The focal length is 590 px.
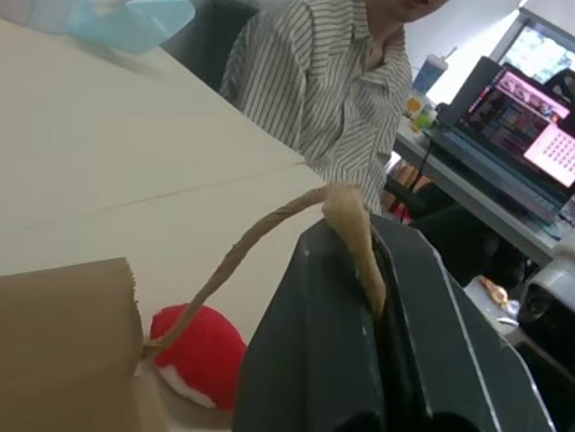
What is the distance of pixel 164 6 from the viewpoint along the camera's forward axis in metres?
0.762

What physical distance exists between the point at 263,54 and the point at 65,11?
1.136ft

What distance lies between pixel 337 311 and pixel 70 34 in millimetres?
758

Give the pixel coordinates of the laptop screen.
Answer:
[524,135]

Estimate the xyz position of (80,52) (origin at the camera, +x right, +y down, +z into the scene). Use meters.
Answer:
(-0.253, -0.200, 0.704)

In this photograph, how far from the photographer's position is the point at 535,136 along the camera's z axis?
141.4cm

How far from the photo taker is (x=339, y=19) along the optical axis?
0.981m

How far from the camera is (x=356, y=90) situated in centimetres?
104.6

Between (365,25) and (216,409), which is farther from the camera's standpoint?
(365,25)

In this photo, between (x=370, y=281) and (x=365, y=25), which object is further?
(x=365, y=25)

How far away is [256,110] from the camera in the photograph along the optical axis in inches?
39.23

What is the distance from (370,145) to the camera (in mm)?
1108

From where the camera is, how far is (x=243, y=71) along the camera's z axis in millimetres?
1027

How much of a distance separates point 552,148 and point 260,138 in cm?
89.6

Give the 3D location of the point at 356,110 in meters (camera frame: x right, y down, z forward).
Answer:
(0.127, -0.193, 1.063)

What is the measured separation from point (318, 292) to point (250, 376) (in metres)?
0.013

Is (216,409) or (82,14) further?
(82,14)

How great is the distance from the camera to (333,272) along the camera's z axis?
0.233 ft
